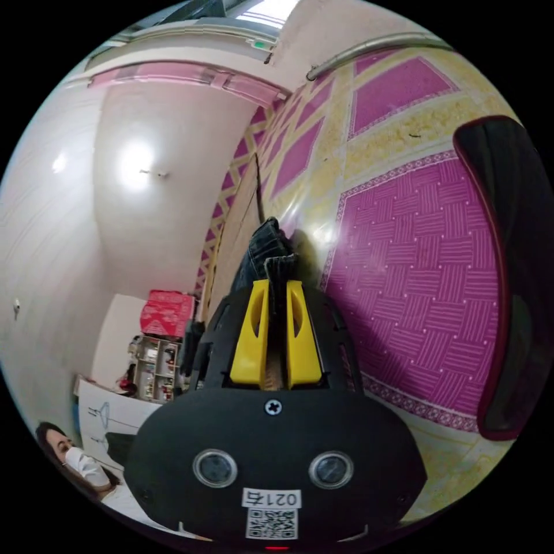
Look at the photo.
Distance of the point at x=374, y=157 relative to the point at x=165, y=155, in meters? About 2.122m, straight-line.
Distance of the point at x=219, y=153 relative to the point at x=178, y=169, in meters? About 0.514m, straight-line.
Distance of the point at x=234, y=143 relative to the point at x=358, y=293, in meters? About 1.937m, straight-line.
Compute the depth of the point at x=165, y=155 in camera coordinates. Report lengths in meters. 1.201m, roughly.
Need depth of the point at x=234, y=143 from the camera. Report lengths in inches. Depth: 51.2in.
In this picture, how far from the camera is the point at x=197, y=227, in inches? I'd estimate 79.8in.
